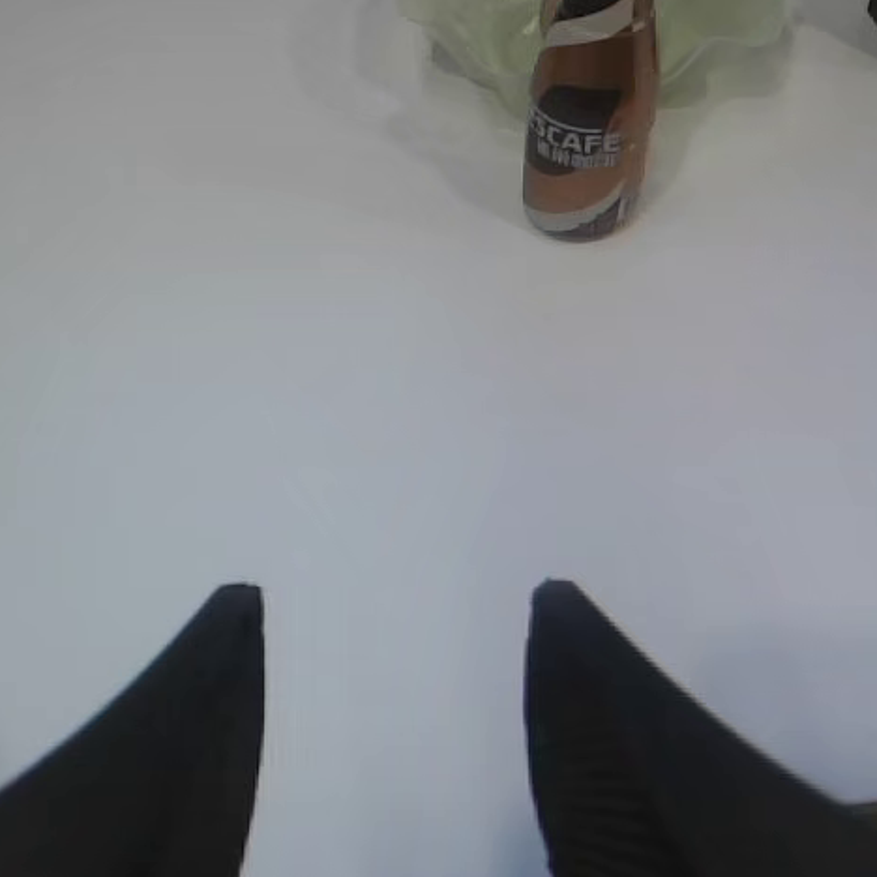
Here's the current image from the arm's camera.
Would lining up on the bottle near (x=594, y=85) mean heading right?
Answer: yes
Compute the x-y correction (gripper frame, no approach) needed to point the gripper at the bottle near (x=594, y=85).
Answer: 8.9 cm to the right and 5.8 cm up
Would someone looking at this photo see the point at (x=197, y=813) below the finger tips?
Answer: yes
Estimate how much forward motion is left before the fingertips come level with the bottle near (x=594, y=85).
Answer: 32.0 cm
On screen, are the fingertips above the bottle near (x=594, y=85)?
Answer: no
